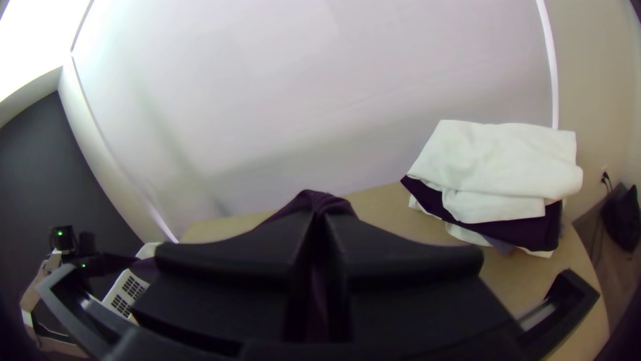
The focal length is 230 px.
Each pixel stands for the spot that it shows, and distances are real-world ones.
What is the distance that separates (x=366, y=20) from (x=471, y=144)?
0.370 meters

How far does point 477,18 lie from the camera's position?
1.326 feet

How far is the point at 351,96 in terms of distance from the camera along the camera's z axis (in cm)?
58.3

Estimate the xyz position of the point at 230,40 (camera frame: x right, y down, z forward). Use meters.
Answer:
(-0.254, -0.316, 0.553)

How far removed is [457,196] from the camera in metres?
0.328

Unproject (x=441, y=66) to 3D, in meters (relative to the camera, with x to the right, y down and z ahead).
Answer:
(0.305, -0.219, 0.494)

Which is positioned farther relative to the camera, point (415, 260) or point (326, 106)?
point (326, 106)

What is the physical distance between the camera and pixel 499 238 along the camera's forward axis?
0.811 ft

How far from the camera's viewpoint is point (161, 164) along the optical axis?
830 mm

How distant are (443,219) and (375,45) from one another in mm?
420

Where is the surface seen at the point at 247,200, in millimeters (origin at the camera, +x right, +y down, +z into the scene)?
(-283, 183, 840)

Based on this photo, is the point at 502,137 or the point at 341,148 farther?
the point at 341,148

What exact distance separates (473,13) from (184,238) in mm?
1261

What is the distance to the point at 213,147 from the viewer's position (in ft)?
2.440

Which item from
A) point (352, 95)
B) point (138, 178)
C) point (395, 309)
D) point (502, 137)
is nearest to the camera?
point (395, 309)

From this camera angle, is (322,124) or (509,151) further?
(322,124)

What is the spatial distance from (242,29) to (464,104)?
2.097 feet

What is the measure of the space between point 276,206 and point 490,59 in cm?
84.3

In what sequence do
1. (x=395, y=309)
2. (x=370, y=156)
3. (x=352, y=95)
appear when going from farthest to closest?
(x=370, y=156) > (x=352, y=95) > (x=395, y=309)

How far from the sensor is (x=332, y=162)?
27.05 inches

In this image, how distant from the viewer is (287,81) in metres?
0.592

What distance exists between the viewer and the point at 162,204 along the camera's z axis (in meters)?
0.967

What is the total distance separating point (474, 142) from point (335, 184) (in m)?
0.464
